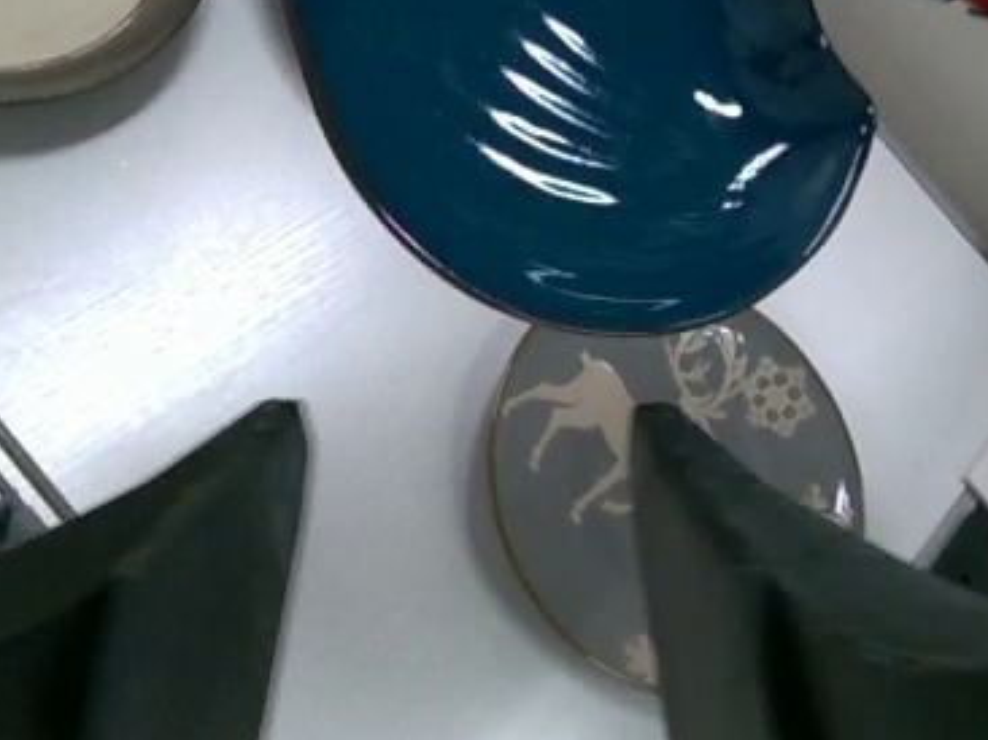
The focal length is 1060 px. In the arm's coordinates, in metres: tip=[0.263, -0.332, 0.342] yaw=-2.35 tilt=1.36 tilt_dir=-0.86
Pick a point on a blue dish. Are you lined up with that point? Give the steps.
Blue dish: at (584, 93)
Where the gripper would land, going straight down: (193, 675)
Offset right in the image ~ 0.049 m
Offset up in the image ~ 0.107 m
Image right, in the arm's axes = (cos(yaw), sin(yaw)) = (cos(-2.35), sin(-2.35)) = (-0.703, -0.711)
Image up, in the arm's axes = (-sin(yaw), cos(yaw)) = (0.711, -0.703)
Move = offset right * image right + offset up * image up = 0.049 * (-0.703, -0.711) + 0.107 * (0.711, -0.703) = (0.042, -0.110) m
Goal = tip + move = (0.263, -0.332) + (0.042, -0.110) = (0.305, -0.442) m
Distance to move = sqrt(0.042**2 + (-0.110)**2) = 0.118 m
Lined up (within 0.02 m)? 0.118 >= 0.02, so no
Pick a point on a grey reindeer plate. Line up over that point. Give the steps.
Grey reindeer plate: at (732, 376)
Where the gripper would land, going straight down: (193, 675)
Offset right in the image ~ 0.258 m
Offset up in the image ~ 0.160 m
Image right, in the arm's axes = (cos(yaw), sin(yaw)) = (cos(-2.35), sin(-2.35)) = (-0.703, -0.711)
Image up, in the arm's axes = (-sin(yaw), cos(yaw)) = (0.711, -0.703)
Move = offset right * image right + offset up * image up = 0.258 * (-0.703, -0.711) + 0.160 * (0.711, -0.703) = (-0.068, -0.296) m
Goal = tip + move = (0.263, -0.332) + (-0.068, -0.296) = (0.195, -0.628) m
Distance to move = sqrt((-0.068)**2 + (-0.296)**2) = 0.304 m
Lined up before moving (within 0.02 m)? 0.304 >= 0.02, so no
